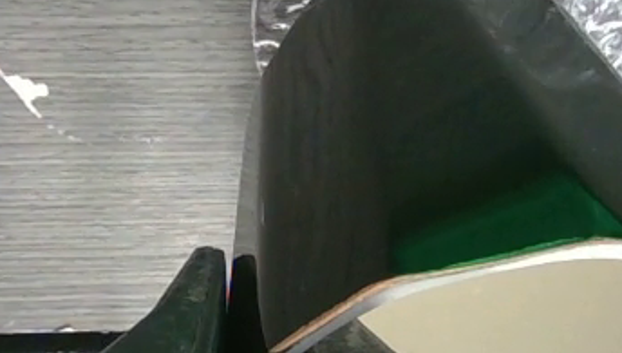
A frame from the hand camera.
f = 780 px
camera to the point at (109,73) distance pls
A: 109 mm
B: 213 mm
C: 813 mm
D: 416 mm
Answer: B
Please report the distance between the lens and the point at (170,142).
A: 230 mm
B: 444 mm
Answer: A
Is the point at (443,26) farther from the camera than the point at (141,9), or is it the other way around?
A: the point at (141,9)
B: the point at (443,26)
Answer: A
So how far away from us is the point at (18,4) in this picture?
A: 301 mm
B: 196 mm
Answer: B
